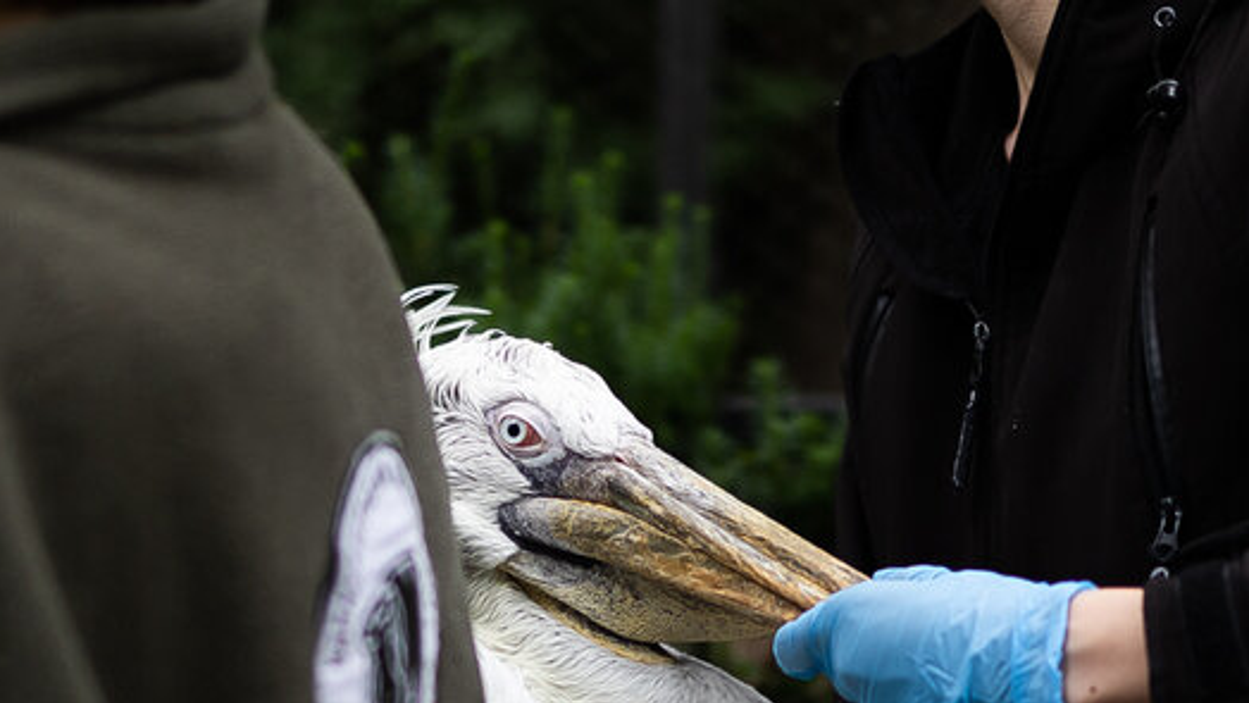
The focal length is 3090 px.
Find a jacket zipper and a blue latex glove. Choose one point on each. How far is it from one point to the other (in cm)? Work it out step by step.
Jacket zipper: pixel (1157, 408), depth ≈ 148.8 cm
Blue latex glove: pixel (947, 663), depth ≈ 145.9 cm
Difference in the image plane ≈ 16.0 cm
Depth difference = 148.8 - 145.9 = 2.9 cm
Straight-line distance = √(difference in the image plane² + depth difference²) = √(16.0² + 2.9²) = 16.3 cm
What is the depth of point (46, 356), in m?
0.997
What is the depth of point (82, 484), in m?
1.002
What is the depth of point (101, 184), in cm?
102.6
